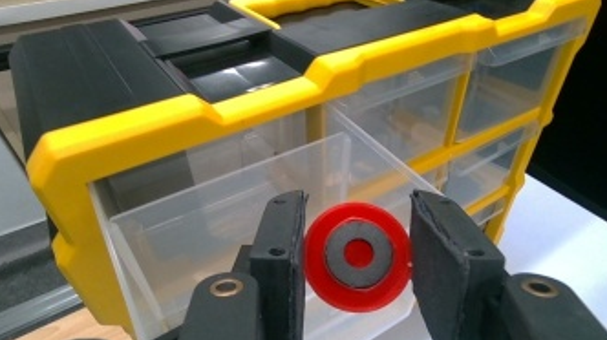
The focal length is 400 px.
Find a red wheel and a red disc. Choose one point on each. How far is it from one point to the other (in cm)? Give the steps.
Red wheel: pixel (357, 242), depth ≈ 9.1 cm
Red disc: pixel (350, 298), depth ≈ 8.9 cm
Difference across the image ≈ 1.3 cm
Depth difference = 9.1 - 8.9 = 0.2 cm
Total distance = sqrt(difference across the image^2 + depth difference^2) = sqrt(1.3^2 + 0.2^2) = 1.3 cm
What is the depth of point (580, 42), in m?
0.324
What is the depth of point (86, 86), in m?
0.183
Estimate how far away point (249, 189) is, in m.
0.182
